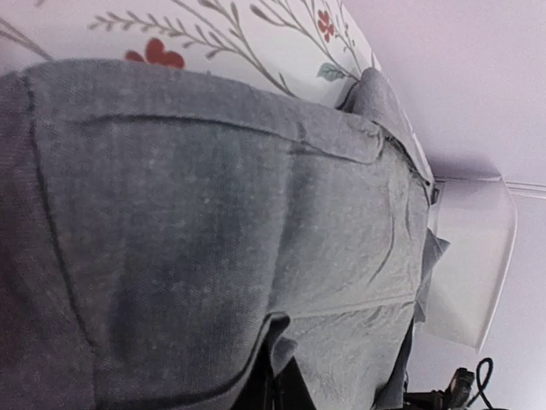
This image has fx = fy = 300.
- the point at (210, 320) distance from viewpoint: 8.0 centimeters
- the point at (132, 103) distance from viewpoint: 5.8 centimeters
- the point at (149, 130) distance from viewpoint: 6.3 centimeters
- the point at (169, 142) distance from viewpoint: 6.7 centimeters
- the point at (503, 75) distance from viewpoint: 17.8 centimeters
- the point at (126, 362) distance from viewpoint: 6.2 centimeters
